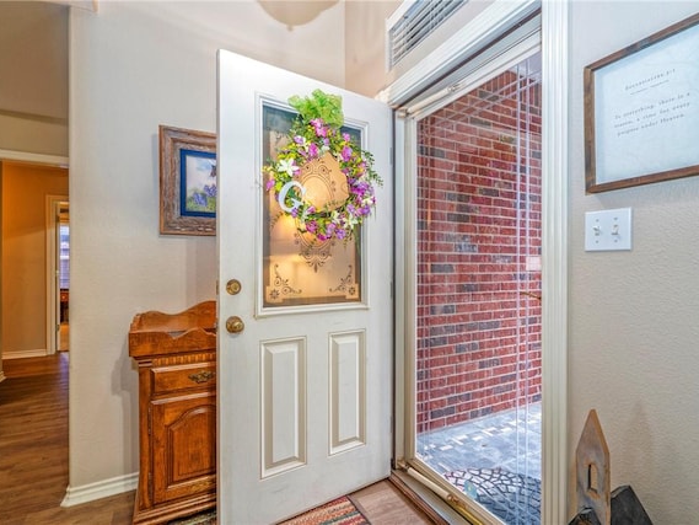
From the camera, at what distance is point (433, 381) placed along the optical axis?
80.9 inches

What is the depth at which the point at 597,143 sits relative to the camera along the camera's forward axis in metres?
1.01

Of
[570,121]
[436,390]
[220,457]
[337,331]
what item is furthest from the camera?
[436,390]

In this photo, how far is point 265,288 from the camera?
1.55 m

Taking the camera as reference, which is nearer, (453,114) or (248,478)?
(248,478)

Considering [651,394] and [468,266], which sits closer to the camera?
[651,394]

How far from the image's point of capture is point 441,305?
208 cm

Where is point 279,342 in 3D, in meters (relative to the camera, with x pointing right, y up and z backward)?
(-0.32, -0.36, -1.57)

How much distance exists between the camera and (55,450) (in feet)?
7.25

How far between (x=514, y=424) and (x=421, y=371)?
0.59m

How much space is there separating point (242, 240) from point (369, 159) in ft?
2.49

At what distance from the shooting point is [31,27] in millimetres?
1937

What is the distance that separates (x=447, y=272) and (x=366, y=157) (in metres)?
0.83

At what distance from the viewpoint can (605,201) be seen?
1.00 metres

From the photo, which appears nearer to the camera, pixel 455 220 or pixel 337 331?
pixel 337 331

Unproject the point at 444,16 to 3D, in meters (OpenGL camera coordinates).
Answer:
(0.43, 1.11, -1.58)

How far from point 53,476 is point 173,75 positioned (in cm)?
233

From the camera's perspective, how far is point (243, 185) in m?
1.46

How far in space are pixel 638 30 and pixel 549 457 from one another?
1.27 meters

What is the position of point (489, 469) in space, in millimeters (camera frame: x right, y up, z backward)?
(733, -1083, -1843)

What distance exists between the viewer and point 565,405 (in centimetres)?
110

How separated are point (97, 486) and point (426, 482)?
167 centimetres

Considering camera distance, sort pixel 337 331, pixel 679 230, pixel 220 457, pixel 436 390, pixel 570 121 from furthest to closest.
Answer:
1. pixel 436 390
2. pixel 337 331
3. pixel 220 457
4. pixel 570 121
5. pixel 679 230
